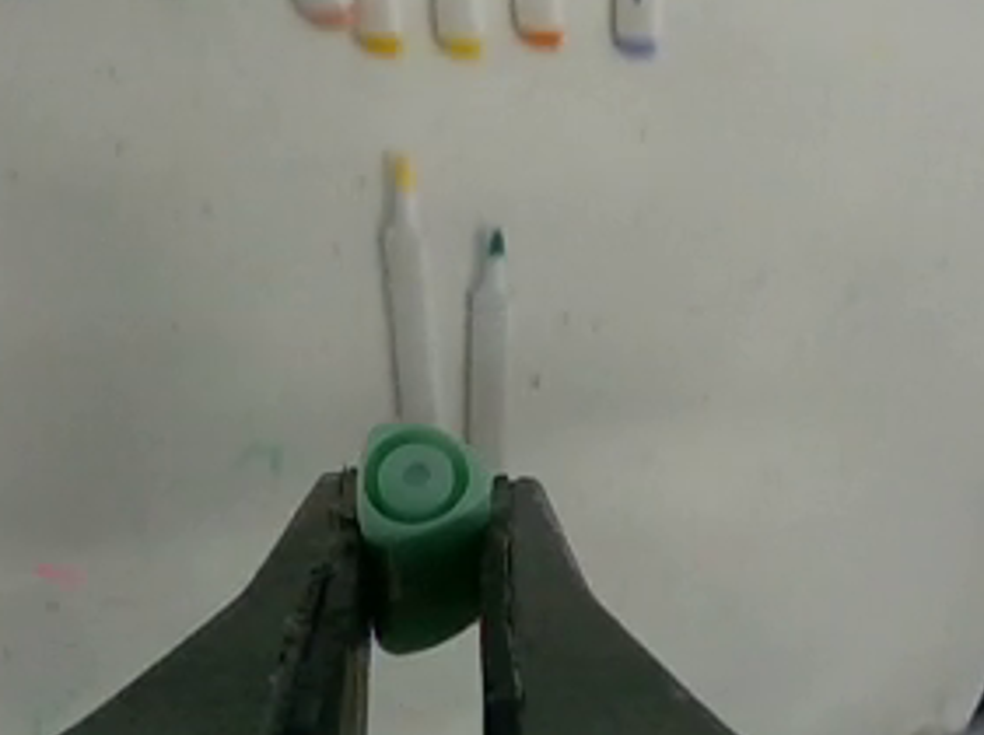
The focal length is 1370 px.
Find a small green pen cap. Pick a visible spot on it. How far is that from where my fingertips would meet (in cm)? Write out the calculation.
Where the fingertips would meet: pixel (454, 492), depth ≈ 14.8 cm
Small green pen cap: pixel (425, 484), depth ≈ 12.3 cm
Ahead = object depth − fingertip depth = 12.3 − 14.8 = -2.5 cm
Right of the fingertips ≈ -0.1 cm
Down from the fingertips ≈ -0.5 cm
Straight-line distance = √(ahead² + right² + down²) = √((-2.5)² + (-0.1)² + (-0.5)²) = 2.6 cm
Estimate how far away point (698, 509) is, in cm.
52.7
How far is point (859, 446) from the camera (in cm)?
58.9
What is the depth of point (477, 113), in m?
0.373
